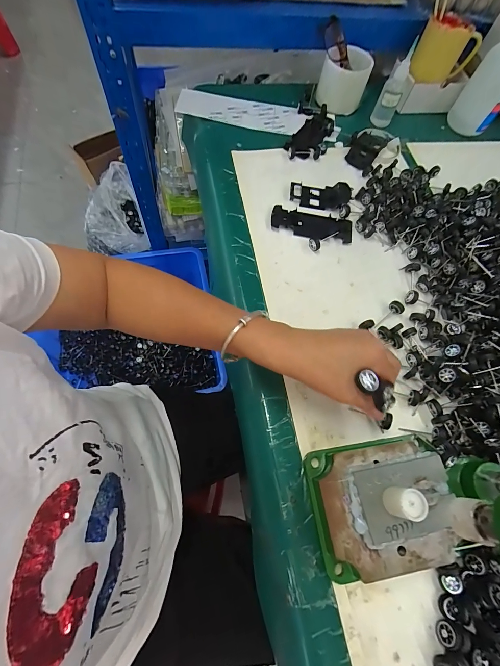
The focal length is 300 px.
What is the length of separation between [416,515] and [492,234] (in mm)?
417

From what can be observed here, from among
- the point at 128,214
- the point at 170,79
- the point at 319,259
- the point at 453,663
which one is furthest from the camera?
the point at 128,214

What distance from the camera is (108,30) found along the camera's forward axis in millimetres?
506

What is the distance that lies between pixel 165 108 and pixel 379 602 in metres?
1.197

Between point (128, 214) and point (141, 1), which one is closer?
point (141, 1)

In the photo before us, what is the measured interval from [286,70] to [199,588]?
45.52 inches

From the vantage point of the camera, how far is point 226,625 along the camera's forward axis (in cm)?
44.3

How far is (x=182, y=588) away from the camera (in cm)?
46.3

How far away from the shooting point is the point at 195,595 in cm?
45.9

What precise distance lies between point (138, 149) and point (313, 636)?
85.9 centimetres

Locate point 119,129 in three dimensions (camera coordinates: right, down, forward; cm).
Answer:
(-27.6, -42.9, 63.8)

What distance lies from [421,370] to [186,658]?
506mm

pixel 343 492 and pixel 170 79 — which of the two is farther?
pixel 170 79

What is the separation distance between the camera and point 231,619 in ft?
1.469

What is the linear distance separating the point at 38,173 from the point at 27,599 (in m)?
1.837

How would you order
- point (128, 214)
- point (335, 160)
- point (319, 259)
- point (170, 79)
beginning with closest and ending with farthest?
point (319, 259), point (335, 160), point (170, 79), point (128, 214)

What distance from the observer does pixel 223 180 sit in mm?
484

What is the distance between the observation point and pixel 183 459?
0.549m

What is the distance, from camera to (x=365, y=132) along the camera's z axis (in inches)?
21.91

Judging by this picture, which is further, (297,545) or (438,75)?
(438,75)

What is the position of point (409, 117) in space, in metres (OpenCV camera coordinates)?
(0.325, -0.439, 0.616)

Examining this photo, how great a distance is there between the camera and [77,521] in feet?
0.678

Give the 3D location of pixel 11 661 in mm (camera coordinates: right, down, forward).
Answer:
(-122, 168, 154)
